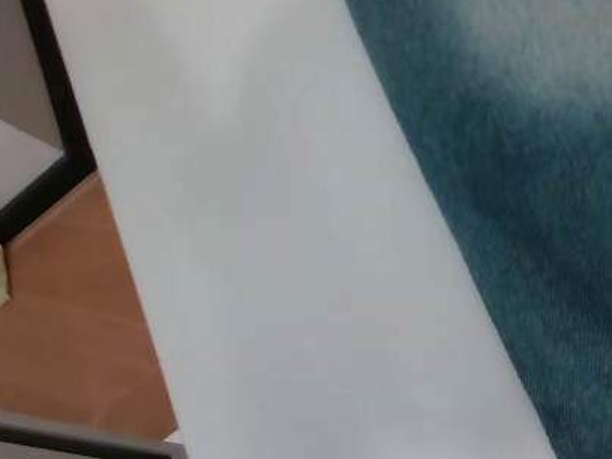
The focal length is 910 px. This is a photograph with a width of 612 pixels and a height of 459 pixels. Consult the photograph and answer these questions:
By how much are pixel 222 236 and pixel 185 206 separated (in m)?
0.023

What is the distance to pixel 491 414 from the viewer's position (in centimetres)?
23.8

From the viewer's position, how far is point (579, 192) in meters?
0.246

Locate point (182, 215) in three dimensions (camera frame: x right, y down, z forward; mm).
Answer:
(-44, -5, 326)

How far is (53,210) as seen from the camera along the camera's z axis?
1.658m

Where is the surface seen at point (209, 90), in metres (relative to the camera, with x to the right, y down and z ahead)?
(-0.036, -0.051, 0.340)

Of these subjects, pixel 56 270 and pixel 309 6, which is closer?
pixel 309 6

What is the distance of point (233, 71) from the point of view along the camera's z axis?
336 millimetres

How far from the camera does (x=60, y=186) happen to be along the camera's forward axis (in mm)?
1665

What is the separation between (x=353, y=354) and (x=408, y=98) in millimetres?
82

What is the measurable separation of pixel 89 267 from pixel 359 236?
1.335 meters

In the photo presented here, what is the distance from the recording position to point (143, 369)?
4.651 feet

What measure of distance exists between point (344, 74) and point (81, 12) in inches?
5.84

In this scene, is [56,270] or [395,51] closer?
[395,51]

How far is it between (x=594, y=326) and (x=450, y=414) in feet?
0.151

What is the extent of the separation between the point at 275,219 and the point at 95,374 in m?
1.233

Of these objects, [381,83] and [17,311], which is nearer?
[381,83]

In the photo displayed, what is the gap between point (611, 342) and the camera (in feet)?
0.732

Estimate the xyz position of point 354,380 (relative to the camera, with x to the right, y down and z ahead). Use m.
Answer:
(0.014, 0.044, 0.264)

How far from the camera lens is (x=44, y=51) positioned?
71.62 inches

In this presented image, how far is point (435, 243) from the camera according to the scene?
10.43 inches
